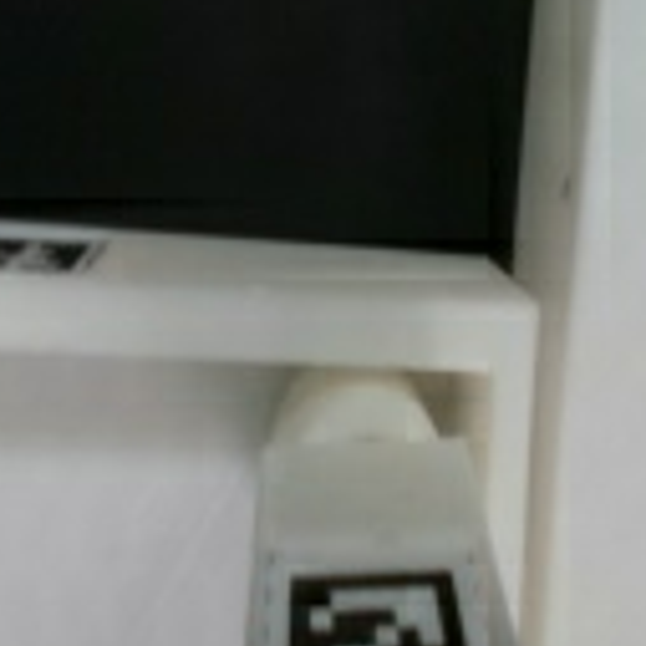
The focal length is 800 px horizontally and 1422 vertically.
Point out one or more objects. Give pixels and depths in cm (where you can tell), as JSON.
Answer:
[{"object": "slab", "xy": [114, 445], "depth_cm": 14.6}, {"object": "leg", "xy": [378, 597]}]

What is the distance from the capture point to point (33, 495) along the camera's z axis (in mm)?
146

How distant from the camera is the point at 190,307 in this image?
0.112 metres

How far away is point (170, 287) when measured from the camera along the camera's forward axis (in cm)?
11.2

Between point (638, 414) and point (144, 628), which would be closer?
point (638, 414)

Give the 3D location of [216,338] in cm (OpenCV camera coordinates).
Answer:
(-1.5, 0.1, 11.3)

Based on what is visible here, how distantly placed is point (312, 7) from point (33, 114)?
50 millimetres

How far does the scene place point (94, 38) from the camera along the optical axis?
0.141 meters

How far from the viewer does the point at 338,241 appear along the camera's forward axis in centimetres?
14.8

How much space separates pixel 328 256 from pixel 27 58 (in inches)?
2.16

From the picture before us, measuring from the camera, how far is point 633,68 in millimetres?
120

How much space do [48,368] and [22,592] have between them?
0.025 m

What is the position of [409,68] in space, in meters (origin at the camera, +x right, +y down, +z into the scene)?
(0.016, -0.026, 0.146)

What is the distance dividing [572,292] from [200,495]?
0.069 meters

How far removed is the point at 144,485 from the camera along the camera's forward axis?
0.484ft

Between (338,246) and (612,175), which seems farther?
(338,246)

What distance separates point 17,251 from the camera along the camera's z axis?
0.116 meters

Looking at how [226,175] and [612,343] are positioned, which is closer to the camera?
[612,343]
